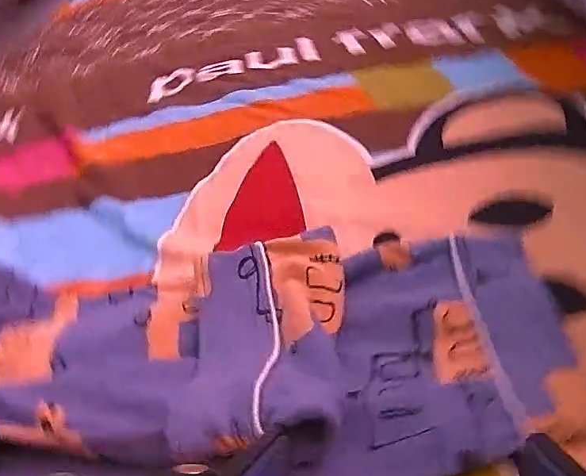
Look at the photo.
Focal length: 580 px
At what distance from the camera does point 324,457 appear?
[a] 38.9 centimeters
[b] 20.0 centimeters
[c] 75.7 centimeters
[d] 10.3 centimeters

[b] 20.0 centimeters

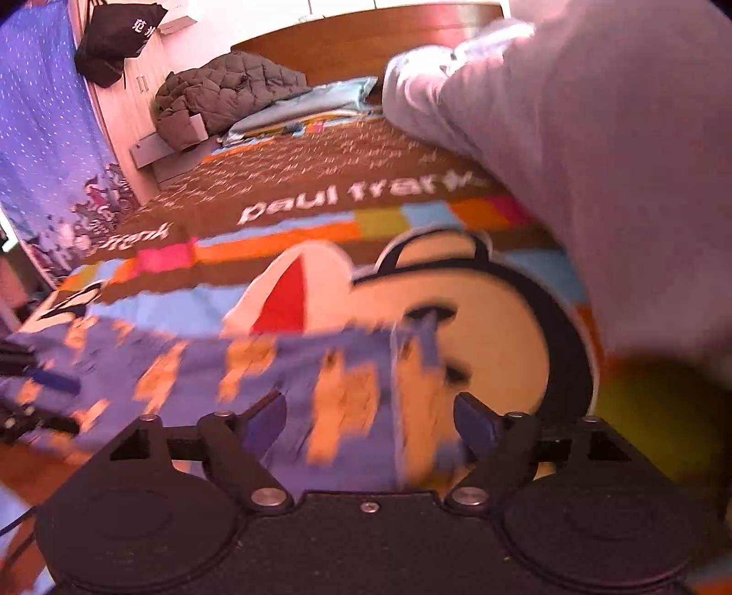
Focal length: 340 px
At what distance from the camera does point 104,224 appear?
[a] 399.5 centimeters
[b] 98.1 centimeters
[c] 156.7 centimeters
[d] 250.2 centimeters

[b] 98.1 centimeters

